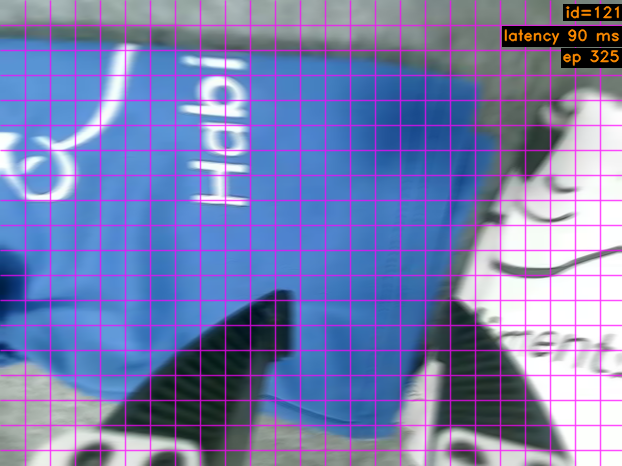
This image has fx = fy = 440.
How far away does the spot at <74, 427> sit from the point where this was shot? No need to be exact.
Somewhere near 23 centimeters.
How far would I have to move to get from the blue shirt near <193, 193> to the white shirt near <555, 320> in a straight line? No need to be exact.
Close to 15 centimeters.
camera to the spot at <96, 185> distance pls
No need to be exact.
About 17 centimeters.
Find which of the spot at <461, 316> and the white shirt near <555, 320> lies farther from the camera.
The white shirt near <555, 320>, it's more distant.
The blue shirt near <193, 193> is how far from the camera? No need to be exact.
Depth: 17 centimeters.
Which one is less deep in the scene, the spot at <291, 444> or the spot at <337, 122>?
The spot at <337, 122> is closer to the camera.
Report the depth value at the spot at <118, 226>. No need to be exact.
Maybe 18 centimeters.
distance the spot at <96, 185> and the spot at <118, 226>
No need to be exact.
2 centimeters
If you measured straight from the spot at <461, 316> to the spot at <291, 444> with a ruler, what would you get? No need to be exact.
Estimated: 15 centimeters.
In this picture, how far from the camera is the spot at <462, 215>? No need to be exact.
Looks like 17 centimeters.
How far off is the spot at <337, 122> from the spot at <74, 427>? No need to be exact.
Around 21 centimeters.
